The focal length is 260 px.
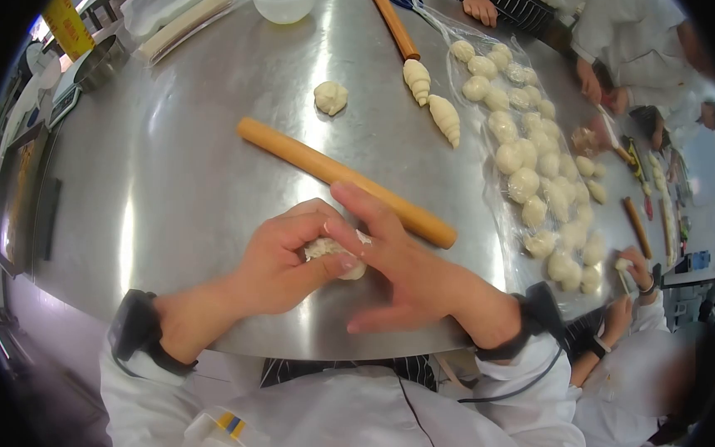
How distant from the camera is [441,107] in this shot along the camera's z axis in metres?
0.325

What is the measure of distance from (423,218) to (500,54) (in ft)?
1.350

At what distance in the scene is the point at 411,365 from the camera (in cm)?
42.8

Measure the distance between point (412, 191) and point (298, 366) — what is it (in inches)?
14.76

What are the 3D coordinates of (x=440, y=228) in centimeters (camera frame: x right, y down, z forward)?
(9.5, 0.5, 28.0)

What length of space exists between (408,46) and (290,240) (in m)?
0.368

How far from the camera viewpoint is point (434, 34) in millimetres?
385

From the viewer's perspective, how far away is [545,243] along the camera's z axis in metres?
0.307

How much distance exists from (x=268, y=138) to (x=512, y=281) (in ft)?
1.274

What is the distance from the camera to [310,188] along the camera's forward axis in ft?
0.963

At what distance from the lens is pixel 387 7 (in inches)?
14.17

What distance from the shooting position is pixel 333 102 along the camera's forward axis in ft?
0.990

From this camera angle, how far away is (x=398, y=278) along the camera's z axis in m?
0.207

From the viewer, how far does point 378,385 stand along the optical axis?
28.5 cm

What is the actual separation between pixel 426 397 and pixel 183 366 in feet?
0.944

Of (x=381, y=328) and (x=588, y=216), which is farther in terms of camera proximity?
(x=588, y=216)

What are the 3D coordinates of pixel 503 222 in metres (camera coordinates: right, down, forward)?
(0.208, -0.003, 0.322)

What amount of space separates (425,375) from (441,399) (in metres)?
0.214

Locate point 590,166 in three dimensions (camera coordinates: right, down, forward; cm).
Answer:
(50.9, -13.0, 37.1)
